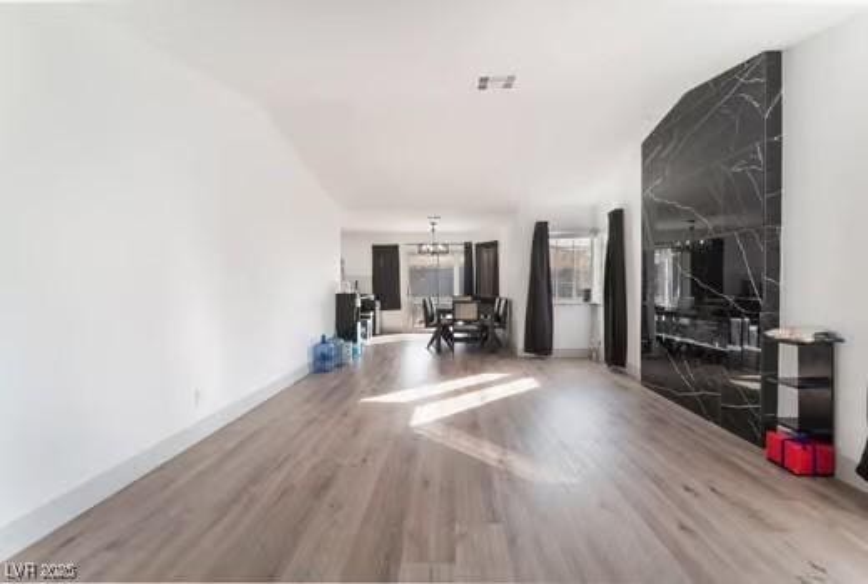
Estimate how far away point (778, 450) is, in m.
2.873
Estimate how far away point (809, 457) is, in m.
2.668
